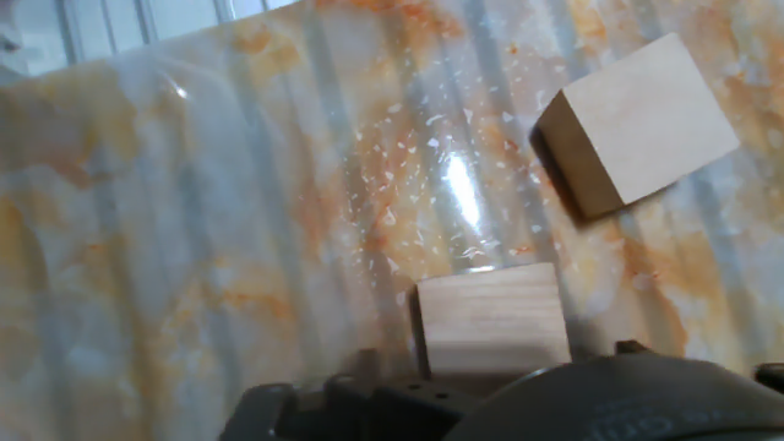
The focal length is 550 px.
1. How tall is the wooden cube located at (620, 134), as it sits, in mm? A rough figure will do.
62 mm.
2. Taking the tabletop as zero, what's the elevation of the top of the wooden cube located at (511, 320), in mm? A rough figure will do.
60 mm.
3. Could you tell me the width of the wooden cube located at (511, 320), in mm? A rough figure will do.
60 mm.
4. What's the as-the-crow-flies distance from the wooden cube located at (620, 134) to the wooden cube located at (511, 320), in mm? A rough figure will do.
94 mm.
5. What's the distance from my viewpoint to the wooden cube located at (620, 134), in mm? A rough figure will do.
242 mm.
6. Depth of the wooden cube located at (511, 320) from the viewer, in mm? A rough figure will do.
238 mm.
